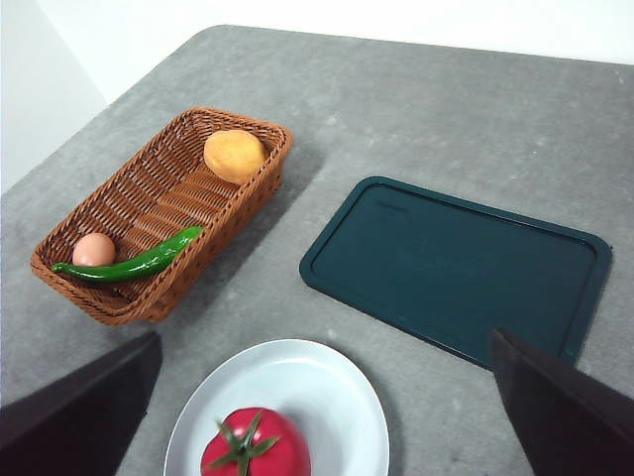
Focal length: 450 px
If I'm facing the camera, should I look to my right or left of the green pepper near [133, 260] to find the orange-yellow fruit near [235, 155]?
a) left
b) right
a)
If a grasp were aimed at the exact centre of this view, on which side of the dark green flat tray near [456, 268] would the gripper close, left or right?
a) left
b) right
a)
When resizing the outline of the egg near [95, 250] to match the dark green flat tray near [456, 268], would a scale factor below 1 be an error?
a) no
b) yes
b)
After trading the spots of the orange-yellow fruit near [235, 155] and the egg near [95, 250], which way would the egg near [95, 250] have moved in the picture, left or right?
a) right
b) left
a)
